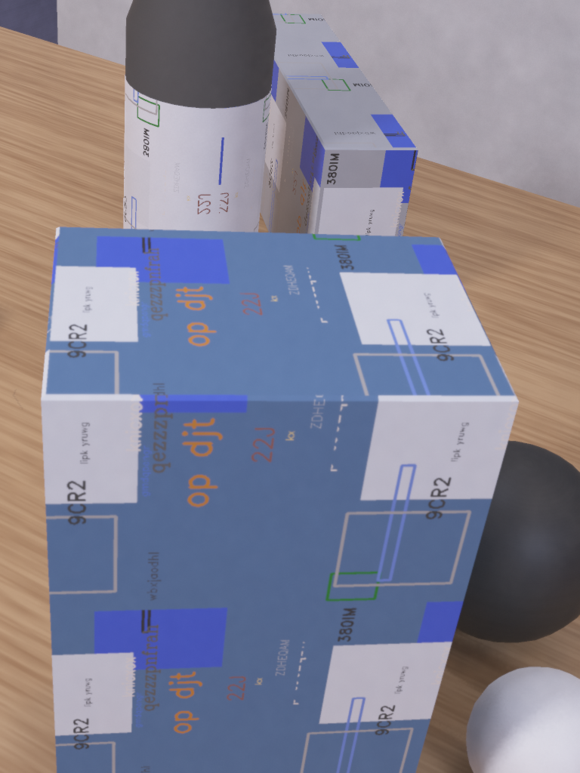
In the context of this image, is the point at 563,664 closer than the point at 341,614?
No

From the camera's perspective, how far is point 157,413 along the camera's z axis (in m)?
0.206

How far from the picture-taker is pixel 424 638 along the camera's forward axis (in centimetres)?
25.5

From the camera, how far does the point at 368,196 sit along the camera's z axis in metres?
0.495

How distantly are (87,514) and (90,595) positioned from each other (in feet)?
0.077

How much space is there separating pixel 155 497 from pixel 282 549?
31 millimetres

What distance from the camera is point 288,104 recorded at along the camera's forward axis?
0.536m

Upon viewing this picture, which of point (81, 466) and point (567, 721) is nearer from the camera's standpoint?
point (81, 466)

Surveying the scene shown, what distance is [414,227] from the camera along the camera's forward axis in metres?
0.615

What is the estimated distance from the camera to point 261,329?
22.5 cm

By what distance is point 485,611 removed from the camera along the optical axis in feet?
1.119

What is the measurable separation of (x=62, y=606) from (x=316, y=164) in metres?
0.302

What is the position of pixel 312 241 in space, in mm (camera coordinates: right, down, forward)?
(5, -34, 258)

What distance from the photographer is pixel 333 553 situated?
0.768 ft

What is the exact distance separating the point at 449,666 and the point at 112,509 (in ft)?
0.600

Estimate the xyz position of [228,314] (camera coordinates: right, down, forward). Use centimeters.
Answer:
(-1.3, -1.5, 22.9)

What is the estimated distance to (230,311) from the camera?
0.754ft

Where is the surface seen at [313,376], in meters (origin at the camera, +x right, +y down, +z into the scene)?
(0.005, -0.002, 0.214)

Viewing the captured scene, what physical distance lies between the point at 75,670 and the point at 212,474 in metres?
0.064

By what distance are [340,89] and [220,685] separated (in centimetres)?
35.3

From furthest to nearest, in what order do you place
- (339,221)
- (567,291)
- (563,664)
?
(567,291)
(339,221)
(563,664)

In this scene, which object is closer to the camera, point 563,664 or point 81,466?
point 81,466

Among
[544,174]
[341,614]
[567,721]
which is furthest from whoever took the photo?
[544,174]
